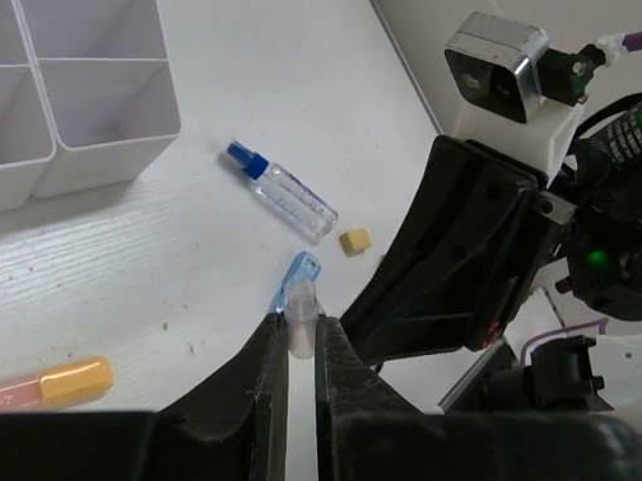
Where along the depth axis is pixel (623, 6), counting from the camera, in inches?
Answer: Its depth is about 26.6 inches.
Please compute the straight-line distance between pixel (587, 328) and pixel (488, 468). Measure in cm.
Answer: It's about 89.8 centimetres.
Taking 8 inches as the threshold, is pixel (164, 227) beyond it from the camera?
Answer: Yes.
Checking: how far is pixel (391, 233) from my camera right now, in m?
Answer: That's 0.618 metres.
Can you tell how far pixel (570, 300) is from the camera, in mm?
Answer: That's 817 millimetres.
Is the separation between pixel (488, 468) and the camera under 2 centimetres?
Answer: No.
